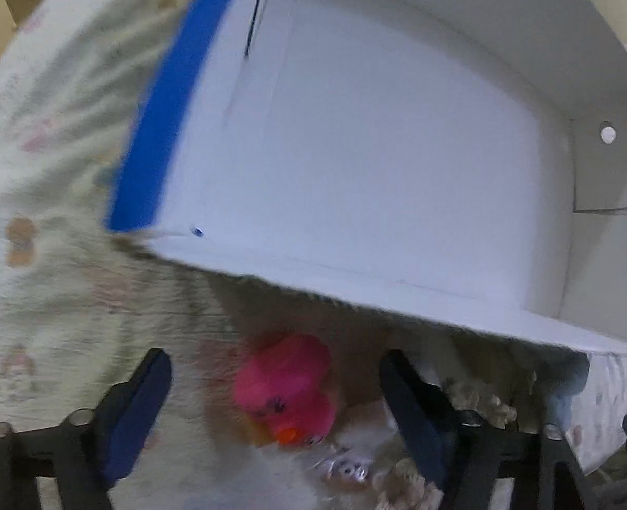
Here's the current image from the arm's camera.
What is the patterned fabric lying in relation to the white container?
Underneath it
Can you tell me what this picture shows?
A dark two-fingered gripper reaches toward a pink rubber duck and some other small items beside an open white box on a patterned cloth.
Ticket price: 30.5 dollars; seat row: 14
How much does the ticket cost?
30.5 dollars
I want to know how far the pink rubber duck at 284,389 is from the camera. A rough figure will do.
116 millimetres
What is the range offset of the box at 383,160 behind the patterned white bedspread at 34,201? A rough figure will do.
59 millimetres
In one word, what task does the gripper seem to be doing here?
Grasping
